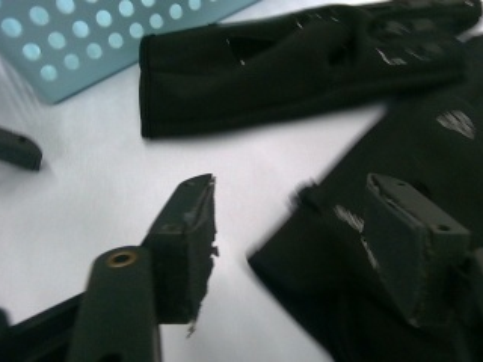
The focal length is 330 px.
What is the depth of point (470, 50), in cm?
19.2
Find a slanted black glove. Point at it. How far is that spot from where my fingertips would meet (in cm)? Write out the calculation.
Where the fingertips would meet: at (288, 199), depth ≈ 11.2 cm
Slanted black glove: at (298, 68), depth ≈ 18.1 cm
Forward = object depth − fingertip depth = 18.1 − 11.2 = 6.9 cm
Right of the fingertips ≈ 1.1 cm
Down from the fingertips ≈ -6.8 cm
Distance = √(forward² + right² + down²) = √(6.9² + 1.1² + (-6.8)²) = 9.7 cm
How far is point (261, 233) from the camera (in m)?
0.155
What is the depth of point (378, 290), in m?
0.125
